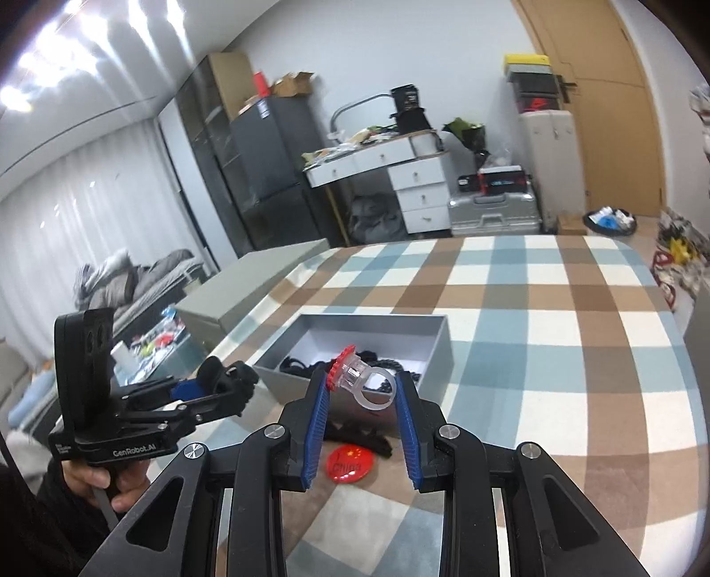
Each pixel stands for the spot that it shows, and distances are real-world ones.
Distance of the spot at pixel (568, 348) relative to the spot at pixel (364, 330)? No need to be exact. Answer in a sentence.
The spot at pixel (568, 348) lies at a distance from the spot at pixel (364, 330) of about 9 inches.

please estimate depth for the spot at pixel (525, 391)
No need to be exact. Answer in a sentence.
The z-distance from the camera to the spot at pixel (525, 391) is 8 inches.

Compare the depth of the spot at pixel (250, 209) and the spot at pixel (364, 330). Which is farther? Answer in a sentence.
When the spot at pixel (250, 209) and the spot at pixel (364, 330) are compared by camera distance, the farther is the spot at pixel (250, 209).

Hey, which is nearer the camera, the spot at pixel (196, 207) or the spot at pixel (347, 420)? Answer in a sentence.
The nearer to the camera, of the spot at pixel (196, 207) and the spot at pixel (347, 420), is the spot at pixel (347, 420).

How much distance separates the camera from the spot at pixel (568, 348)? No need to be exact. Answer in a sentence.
The estimated depth of the spot at pixel (568, 348) from the camera is 9 inches.

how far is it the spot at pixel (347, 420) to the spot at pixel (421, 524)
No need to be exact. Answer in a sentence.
A straight line from the spot at pixel (347, 420) to the spot at pixel (421, 524) would be 5 inches long.

